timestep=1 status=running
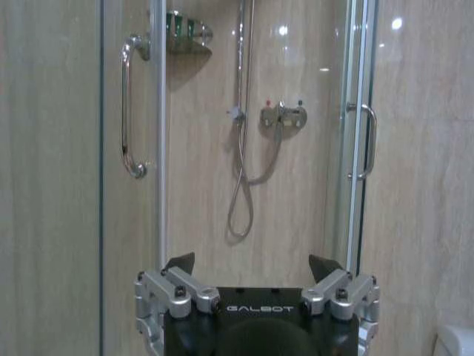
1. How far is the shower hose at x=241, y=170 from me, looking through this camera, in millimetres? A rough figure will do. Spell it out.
one thousand eighty-seven millimetres
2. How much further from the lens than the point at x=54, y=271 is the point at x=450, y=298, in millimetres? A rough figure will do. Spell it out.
five hundred twelve millimetres
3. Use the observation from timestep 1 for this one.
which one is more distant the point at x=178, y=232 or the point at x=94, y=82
the point at x=178, y=232
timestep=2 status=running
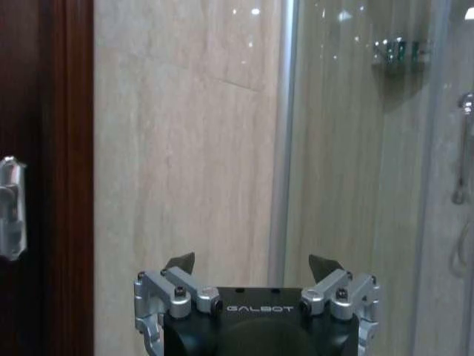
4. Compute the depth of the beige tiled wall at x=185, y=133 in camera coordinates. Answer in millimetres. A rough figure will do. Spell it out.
five hundred fifty millimetres
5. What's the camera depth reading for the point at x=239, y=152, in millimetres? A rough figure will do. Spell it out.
six hundred forty-eight millimetres
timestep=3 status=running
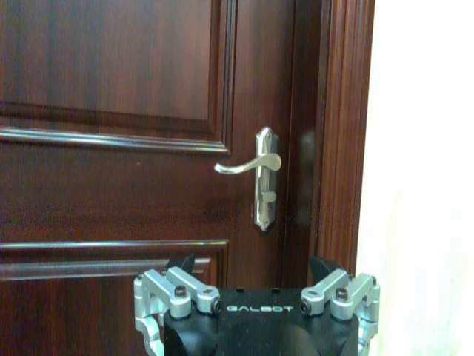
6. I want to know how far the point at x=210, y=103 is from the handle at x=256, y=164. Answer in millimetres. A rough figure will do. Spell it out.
one hundred sixteen millimetres
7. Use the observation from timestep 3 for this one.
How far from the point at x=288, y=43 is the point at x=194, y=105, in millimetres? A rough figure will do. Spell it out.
one hundred ninety-three millimetres
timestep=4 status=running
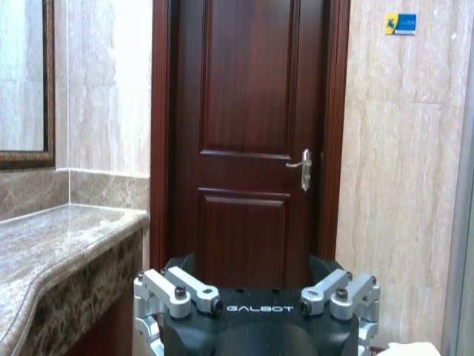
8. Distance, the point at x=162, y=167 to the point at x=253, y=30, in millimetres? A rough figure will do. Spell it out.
six hundred eleven millimetres
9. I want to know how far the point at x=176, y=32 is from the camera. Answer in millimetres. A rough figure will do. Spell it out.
one thousand fifty-eight millimetres
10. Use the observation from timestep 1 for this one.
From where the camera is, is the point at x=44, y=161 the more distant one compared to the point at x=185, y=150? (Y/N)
N
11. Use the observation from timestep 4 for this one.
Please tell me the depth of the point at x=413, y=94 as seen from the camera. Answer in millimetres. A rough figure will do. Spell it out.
nine hundred eighty-one millimetres
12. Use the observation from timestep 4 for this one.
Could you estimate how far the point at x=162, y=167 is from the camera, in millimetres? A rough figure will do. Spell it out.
one thousand four millimetres
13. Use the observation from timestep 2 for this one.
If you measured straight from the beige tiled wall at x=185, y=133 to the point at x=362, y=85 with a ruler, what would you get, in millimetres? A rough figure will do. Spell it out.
four hundred twenty-seven millimetres
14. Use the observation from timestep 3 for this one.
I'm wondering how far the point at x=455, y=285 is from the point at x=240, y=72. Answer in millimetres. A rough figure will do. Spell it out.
four hundred ninety-two millimetres
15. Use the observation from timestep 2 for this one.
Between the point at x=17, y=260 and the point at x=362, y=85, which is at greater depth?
the point at x=362, y=85
